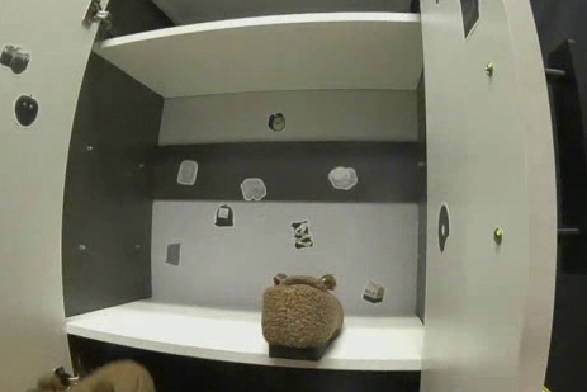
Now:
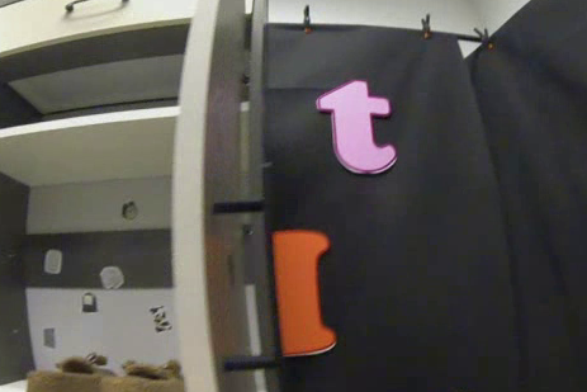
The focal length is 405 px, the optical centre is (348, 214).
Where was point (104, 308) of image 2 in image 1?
[240, 223]
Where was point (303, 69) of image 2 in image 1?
hidden
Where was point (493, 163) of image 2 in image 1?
out of view
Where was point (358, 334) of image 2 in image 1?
hidden
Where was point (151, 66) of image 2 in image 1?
out of view
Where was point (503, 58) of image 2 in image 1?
out of view
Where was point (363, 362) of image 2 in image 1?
hidden
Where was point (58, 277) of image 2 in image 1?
[192, 189]
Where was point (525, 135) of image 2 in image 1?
out of view
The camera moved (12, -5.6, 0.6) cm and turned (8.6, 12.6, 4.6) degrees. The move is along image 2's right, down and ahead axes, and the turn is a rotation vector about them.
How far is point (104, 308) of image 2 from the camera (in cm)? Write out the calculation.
Match in image 1: (240, 223)
Lens distortion: too large to triangulate
Depth: about 63.7 cm
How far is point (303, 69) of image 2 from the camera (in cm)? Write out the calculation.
Match in image 1: hidden, so can't triangulate
Depth: about 102.6 cm
